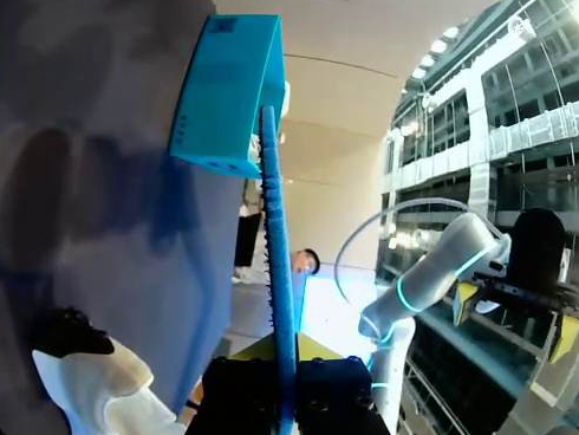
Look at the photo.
[request] Find the depth of the point at (229, 297). I need it in cm.
[reply] 106.8 cm
[request] What is the distance between the camera and the point at (200, 164), in cm?
[reply] 50.3 cm
[request] How far from the camera would you say the point at (464, 406) is, in cm?
[reply] 316.3 cm
[request] When you look at this photo, can you tell me which of the two, the point at (176, 182) or the point at (203, 209), is positioned farther away from the camera that took it?
[reply] the point at (203, 209)
